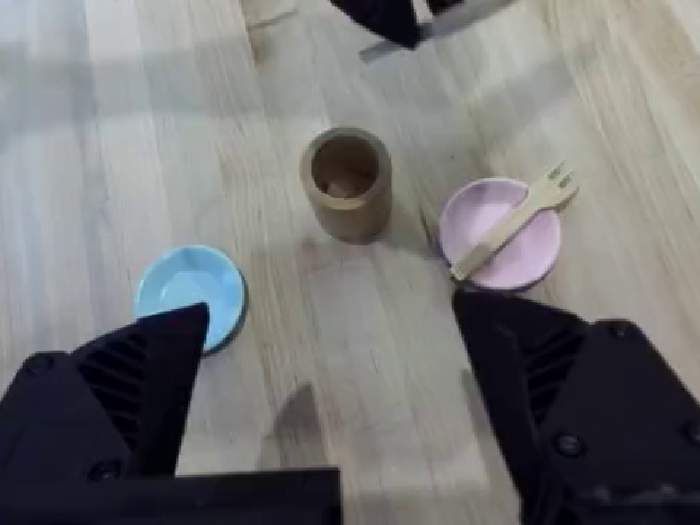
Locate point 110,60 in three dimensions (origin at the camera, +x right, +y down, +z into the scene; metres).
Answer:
(-0.206, -0.174, 0.447)

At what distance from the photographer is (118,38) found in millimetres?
453

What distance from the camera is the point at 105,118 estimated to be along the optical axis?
430 millimetres

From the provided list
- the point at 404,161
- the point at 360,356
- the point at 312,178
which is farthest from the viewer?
the point at 404,161

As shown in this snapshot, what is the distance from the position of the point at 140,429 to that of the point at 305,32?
38.8 cm

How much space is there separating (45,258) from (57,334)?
6.2 centimetres

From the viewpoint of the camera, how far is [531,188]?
365 millimetres

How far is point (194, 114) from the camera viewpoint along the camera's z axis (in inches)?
16.66

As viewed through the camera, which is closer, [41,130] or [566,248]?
[566,248]

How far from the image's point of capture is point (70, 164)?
421 mm

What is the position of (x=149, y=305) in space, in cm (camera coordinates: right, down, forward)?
(-14.3, 3.1, 37.5)

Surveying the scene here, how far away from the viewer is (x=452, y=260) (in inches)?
14.27

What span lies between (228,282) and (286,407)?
9.6 centimetres

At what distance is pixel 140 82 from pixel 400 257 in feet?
0.867

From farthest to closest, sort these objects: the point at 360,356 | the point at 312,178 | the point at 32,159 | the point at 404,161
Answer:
the point at 32,159 → the point at 404,161 → the point at 360,356 → the point at 312,178

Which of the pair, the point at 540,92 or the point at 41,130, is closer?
the point at 540,92

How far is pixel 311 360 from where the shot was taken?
1.188 feet

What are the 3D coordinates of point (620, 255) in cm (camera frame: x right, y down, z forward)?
(18.0, -0.4, 36.4)

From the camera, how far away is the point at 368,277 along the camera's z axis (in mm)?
375

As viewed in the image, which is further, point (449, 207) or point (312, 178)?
point (449, 207)

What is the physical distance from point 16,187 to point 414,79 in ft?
1.084

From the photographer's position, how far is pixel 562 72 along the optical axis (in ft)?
1.334

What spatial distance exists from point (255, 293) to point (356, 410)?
107 mm
